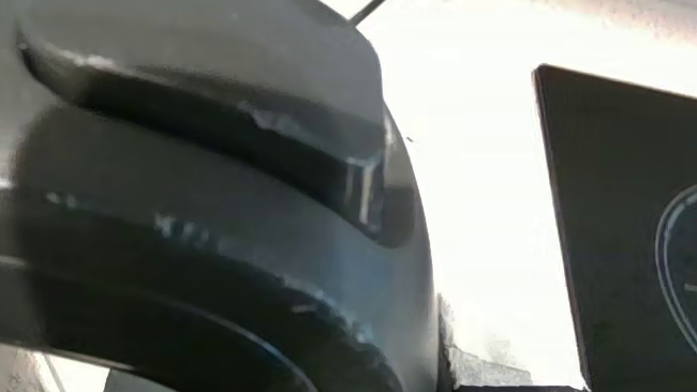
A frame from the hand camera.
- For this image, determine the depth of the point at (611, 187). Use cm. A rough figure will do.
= 52
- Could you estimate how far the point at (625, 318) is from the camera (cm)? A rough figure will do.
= 46
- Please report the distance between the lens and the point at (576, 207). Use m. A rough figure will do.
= 0.50
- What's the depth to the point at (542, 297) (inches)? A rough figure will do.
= 18
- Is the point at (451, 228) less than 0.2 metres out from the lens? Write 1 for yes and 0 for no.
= 0
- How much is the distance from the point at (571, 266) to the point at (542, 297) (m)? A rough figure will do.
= 0.03
